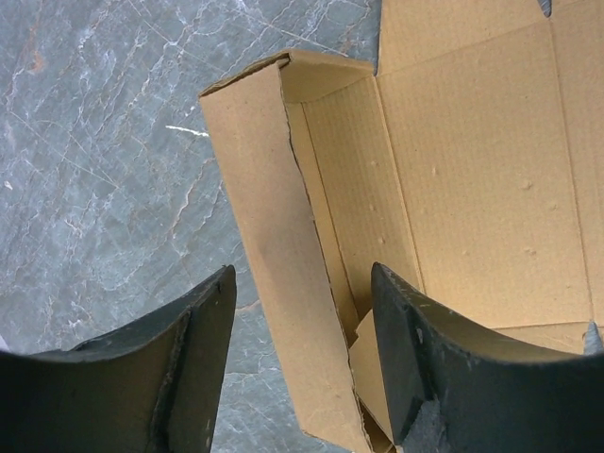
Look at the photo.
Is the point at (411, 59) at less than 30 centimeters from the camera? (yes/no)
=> Yes
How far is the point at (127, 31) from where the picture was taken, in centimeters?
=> 26.7 centimeters
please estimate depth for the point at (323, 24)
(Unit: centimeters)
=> 22.2 centimeters
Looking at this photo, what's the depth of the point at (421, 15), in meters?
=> 0.204 meters
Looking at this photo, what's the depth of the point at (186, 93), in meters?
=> 0.265 meters
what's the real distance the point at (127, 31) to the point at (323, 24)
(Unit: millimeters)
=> 149 millimeters
